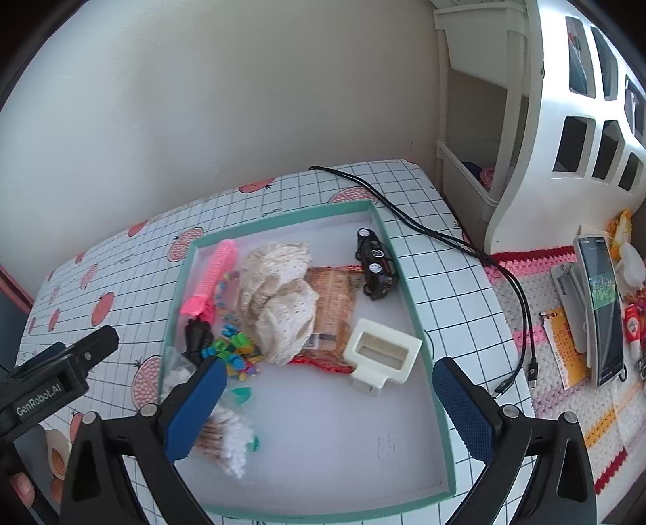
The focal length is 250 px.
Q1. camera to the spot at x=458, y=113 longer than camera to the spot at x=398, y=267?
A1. Yes.

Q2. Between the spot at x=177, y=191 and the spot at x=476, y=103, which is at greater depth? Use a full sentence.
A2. Between the spot at x=177, y=191 and the spot at x=476, y=103, the one lying at greater depth is the spot at x=177, y=191.

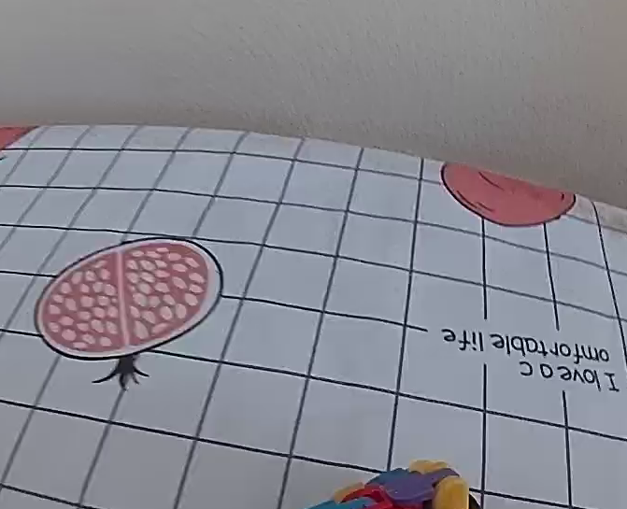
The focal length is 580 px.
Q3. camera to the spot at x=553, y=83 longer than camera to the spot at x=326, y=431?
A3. Yes.

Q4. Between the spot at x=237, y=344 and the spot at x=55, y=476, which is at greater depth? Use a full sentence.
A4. Between the spot at x=237, y=344 and the spot at x=55, y=476, the one lying at greater depth is the spot at x=237, y=344.

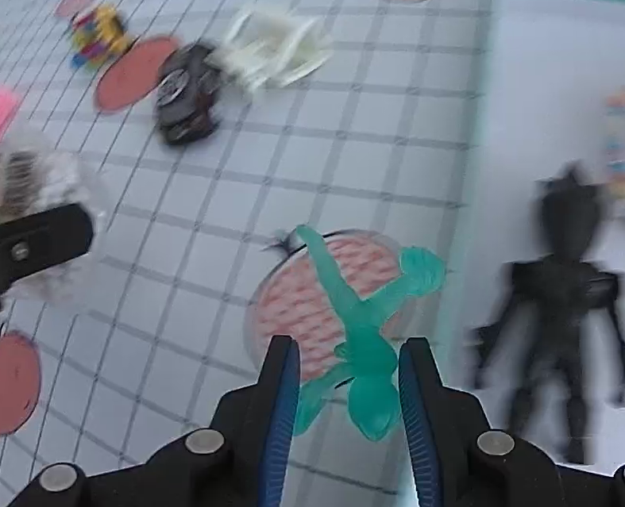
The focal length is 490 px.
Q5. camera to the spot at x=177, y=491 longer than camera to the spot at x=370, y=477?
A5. No.

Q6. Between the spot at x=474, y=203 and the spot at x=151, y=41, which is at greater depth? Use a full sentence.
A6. Between the spot at x=474, y=203 and the spot at x=151, y=41, the one lying at greater depth is the spot at x=151, y=41.

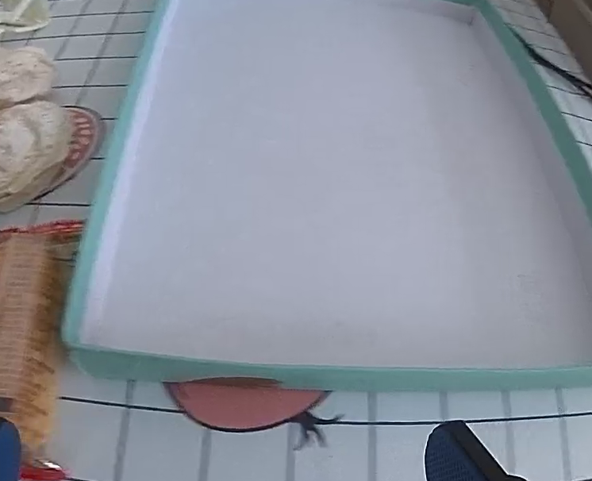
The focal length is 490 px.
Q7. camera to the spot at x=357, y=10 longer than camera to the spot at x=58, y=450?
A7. Yes.

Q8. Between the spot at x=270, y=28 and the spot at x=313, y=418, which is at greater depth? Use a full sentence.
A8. Between the spot at x=270, y=28 and the spot at x=313, y=418, the one lying at greater depth is the spot at x=270, y=28.

